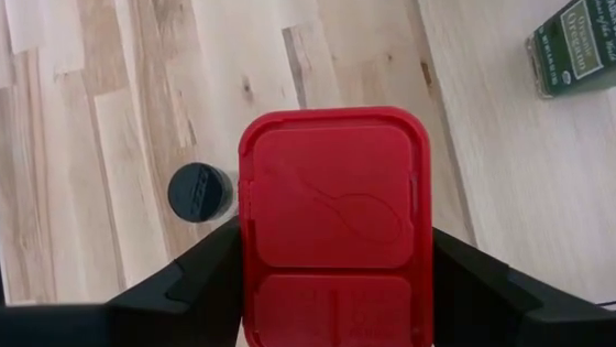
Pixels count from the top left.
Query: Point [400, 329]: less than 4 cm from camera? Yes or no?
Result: No.
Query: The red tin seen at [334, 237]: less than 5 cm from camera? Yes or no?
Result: No.
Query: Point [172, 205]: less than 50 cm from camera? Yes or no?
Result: Yes.
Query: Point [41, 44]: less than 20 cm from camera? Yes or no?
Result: No.
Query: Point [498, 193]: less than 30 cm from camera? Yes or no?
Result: Yes.
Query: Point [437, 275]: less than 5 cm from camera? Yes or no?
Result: No.
